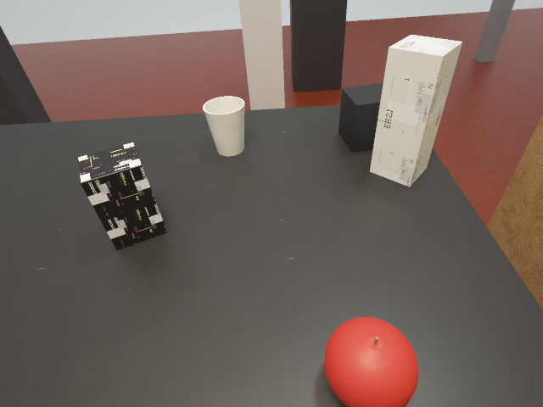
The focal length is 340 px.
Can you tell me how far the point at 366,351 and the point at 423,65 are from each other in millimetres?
359

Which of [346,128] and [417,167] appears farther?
[346,128]

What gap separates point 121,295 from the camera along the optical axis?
1.398 feet

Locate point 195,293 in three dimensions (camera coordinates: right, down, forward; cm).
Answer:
(-9.4, 11.2, 42.1)

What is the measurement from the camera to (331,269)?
0.436 meters

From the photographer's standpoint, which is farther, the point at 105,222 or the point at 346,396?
the point at 105,222

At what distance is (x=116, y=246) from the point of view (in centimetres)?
47.9

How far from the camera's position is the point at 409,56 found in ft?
1.454

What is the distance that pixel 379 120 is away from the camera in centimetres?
52.3

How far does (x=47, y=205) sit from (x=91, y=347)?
310mm

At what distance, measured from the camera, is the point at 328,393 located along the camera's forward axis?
1.066 ft

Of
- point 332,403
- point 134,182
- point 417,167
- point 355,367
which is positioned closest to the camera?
point 355,367

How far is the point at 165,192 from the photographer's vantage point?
0.580 meters

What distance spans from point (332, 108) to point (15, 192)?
65.6 centimetres

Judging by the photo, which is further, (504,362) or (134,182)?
(134,182)

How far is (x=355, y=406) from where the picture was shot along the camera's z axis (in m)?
0.279

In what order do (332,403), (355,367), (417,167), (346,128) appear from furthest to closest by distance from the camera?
(346,128)
(417,167)
(332,403)
(355,367)

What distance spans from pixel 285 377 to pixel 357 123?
1.415 feet

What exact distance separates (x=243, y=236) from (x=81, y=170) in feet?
0.739

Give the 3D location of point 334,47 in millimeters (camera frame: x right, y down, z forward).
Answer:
(497, -1223, 2665)

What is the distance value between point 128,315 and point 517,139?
98.55 inches

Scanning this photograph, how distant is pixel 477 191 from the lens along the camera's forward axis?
1790mm

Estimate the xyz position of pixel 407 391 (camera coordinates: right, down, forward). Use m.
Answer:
(0.109, 0.151, 0.273)
